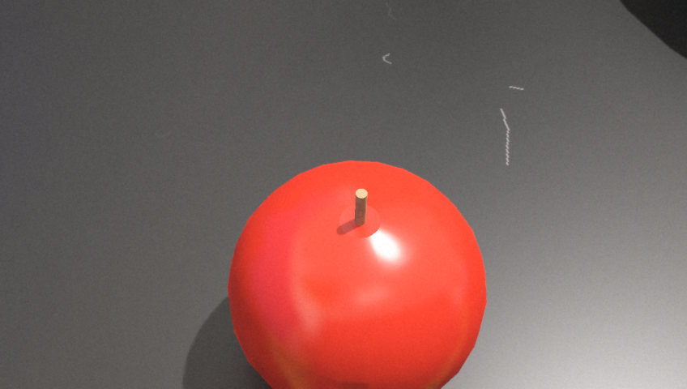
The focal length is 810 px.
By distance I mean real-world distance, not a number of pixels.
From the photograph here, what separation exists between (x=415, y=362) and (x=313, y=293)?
0.03 metres

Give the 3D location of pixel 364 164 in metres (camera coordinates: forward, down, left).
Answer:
(0.197, -0.007, -0.005)

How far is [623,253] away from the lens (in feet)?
0.81

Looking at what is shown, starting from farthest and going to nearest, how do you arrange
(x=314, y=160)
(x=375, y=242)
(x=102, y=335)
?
(x=314, y=160) > (x=102, y=335) > (x=375, y=242)

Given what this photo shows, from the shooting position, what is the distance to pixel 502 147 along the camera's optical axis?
10.64 inches

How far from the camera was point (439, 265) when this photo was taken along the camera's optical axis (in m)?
0.18

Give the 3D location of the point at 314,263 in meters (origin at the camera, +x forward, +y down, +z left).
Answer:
(0.175, 0.015, 0.006)

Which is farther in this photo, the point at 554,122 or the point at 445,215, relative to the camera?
the point at 554,122

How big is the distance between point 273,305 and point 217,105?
119 millimetres

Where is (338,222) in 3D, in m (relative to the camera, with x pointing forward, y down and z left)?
(0.179, 0.006, 0.001)

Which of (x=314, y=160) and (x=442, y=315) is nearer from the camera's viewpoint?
(x=442, y=315)

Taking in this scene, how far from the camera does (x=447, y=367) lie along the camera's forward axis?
18.5 cm

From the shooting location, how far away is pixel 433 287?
0.18 metres

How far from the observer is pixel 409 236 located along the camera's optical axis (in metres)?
0.18

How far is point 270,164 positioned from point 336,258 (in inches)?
3.74

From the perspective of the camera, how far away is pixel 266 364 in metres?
0.18

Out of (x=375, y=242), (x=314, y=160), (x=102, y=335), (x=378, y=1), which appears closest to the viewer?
(x=375, y=242)

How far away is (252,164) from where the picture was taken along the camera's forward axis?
26.4 centimetres

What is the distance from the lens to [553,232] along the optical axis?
25.0cm

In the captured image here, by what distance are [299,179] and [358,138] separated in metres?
0.08

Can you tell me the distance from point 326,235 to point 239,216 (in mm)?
79

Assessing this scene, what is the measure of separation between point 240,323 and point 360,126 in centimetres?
10.6
